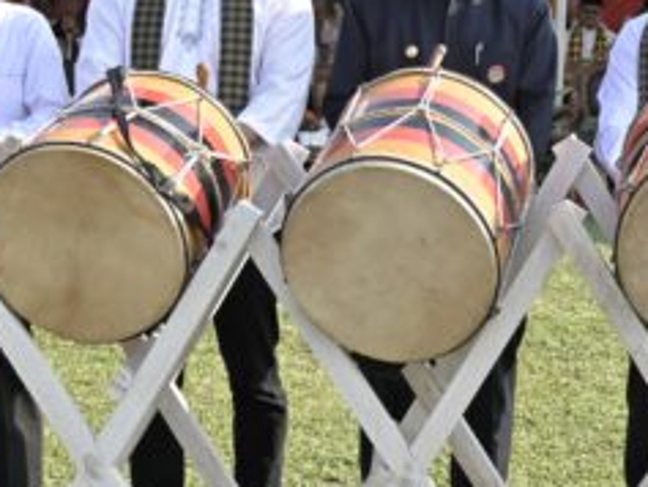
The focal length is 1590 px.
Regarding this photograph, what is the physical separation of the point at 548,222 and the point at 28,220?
3.37ft

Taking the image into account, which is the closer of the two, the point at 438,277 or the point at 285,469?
the point at 438,277

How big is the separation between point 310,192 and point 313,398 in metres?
2.90

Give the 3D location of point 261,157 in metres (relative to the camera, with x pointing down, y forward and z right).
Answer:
(-0.19, 3.47, -0.13)

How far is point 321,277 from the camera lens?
3.12 meters

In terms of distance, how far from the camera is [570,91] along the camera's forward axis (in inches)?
462

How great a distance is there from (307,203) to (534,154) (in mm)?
887

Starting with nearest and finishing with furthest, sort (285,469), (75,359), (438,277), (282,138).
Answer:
1. (438,277)
2. (282,138)
3. (285,469)
4. (75,359)

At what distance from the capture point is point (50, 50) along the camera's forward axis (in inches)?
165

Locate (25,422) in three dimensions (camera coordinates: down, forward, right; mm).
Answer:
(470, 4325, -775)

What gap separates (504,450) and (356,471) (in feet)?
3.06

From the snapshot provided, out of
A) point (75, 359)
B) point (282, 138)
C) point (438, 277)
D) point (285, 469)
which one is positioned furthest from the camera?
point (75, 359)

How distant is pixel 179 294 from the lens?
326 centimetres

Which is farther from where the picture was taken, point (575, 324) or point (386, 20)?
point (575, 324)

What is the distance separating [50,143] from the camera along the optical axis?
322 cm

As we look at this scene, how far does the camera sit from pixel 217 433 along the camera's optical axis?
559cm

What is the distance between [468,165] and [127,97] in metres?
0.74

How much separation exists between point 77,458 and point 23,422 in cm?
103

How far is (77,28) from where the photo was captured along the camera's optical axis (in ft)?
43.2

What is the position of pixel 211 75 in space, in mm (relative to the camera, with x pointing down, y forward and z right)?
(-434, 4184, -285)

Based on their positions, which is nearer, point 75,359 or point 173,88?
point 173,88

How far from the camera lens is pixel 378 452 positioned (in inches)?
126

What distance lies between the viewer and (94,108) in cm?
340
